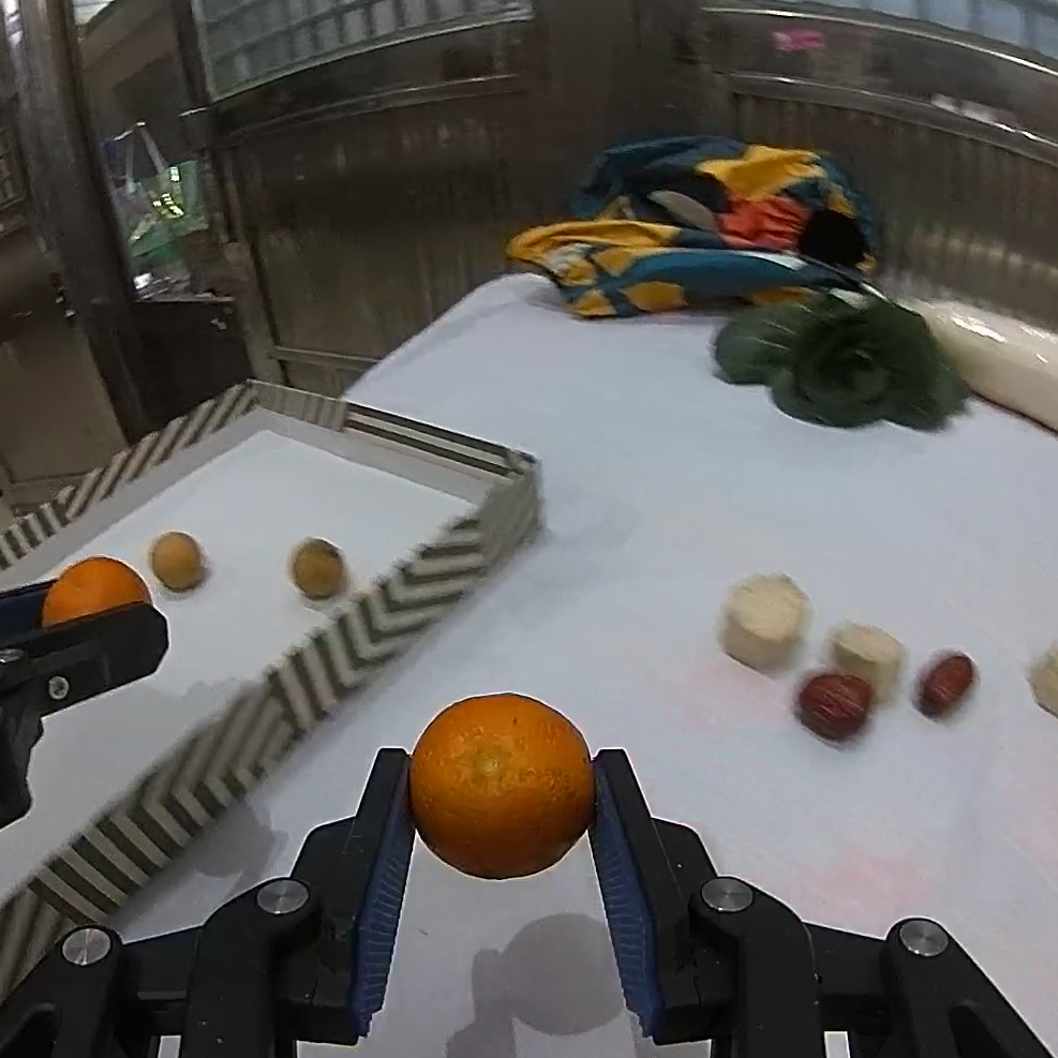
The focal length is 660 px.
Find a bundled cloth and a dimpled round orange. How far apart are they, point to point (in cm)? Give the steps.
Bundled cloth: pixel (754, 251), depth ≈ 44.3 cm
Dimpled round orange: pixel (504, 792), depth ≈ 10.3 cm
Difference in the image plane ≈ 37.5 cm
Depth difference = 44.3 - 10.3 = 34.0 cm
Distance = √(difference in the image plane² + depth difference²) = √(37.5² + 34.0²) = 50.6 cm
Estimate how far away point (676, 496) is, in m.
0.31
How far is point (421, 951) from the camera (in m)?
0.17
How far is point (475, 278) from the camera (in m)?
0.82
